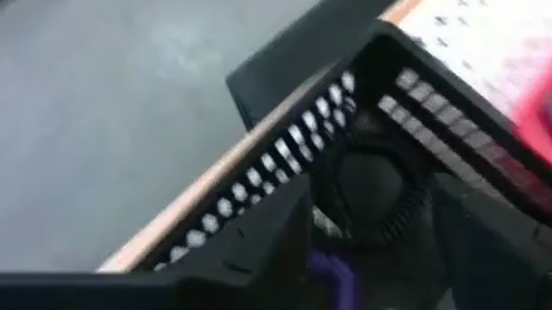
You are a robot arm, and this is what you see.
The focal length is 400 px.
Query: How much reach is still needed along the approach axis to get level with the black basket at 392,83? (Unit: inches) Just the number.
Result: 2.2
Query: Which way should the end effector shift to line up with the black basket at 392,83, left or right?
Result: right
